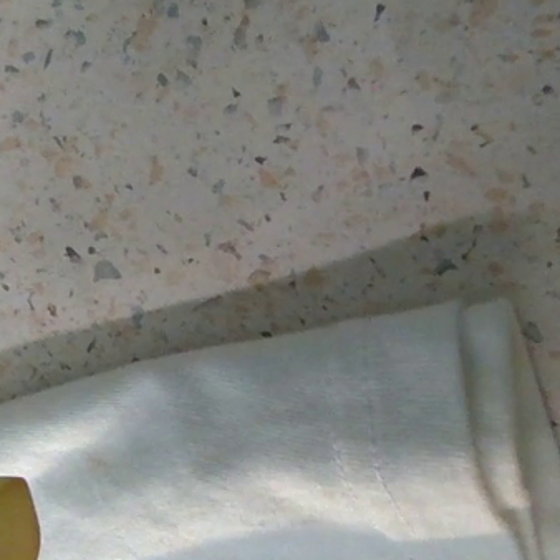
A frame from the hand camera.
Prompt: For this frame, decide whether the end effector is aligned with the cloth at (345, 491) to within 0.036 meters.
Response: Yes.

